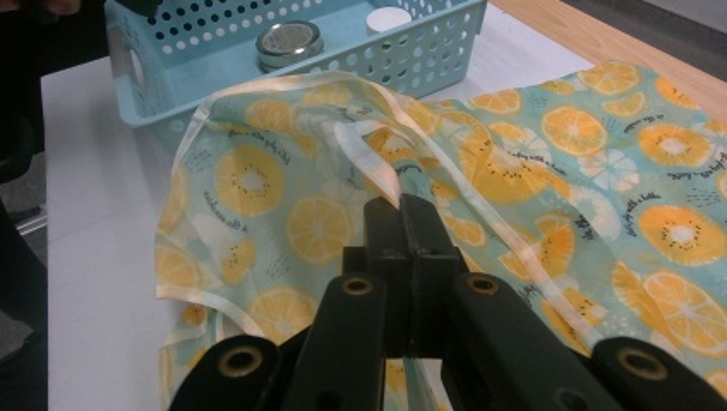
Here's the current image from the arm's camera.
Need depth of the round metal tin seen at column 290, row 41 from the camera. A rough figure will do.
38 centimetres, roughly.
What's the depth to the surface at column 462, row 50? A rough figure will do.
I'd say 33 centimetres.
Which of the white table seen at column 95, row 232 and the blue perforated basket seen at column 213, row 72 is the camera farther from?
That would be the blue perforated basket.
Compare the depth of the surface at column 136, row 259 and the surface at column 708, row 312. Which is farther?
I think the surface at column 136, row 259.
Is the camera closer to the surface at column 359, row 276 than to the lemon-print bag seen at column 549, row 161? (yes/no)
Yes
So how far away from us is the surface at column 566, row 252 in this picture? A rough figure will do.
It's roughly 23 centimetres from the lens.
Straight-line distance, the white table seen at column 95, row 232 to the round metal tin seen at column 290, row 41? A rough figure will do.
Approximately 25 centimetres.
If I'm looking through this camera, how far away is the surface at column 664, row 142? A rough figure will do.
Around 28 centimetres.
